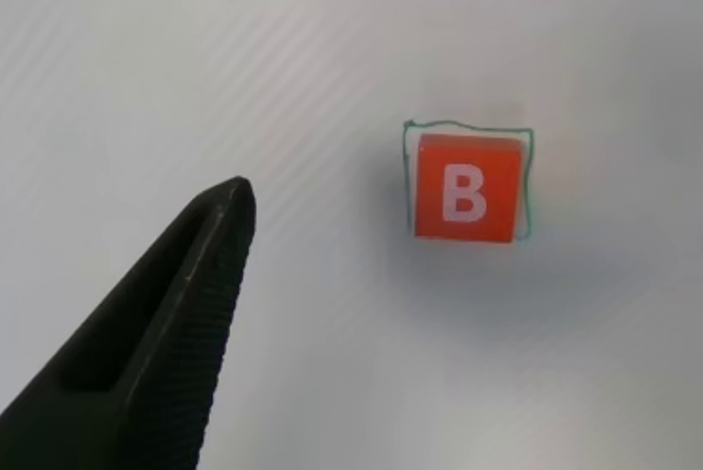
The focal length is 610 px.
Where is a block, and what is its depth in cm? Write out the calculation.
Pixel: (468, 165)
Edge pixels: (465, 240), (470, 137)
Size in pixels = sqrt((470 - 465)**2 + (240 - 137)**2) = 103 px
Physical size ~ 3.1 cm
Distance from the camera = focal length * physical size / size in pixels = 610 * 3.1 / 103 = 18.4 cm
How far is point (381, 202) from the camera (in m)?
0.195
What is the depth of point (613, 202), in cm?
19.4
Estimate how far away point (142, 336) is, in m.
0.086
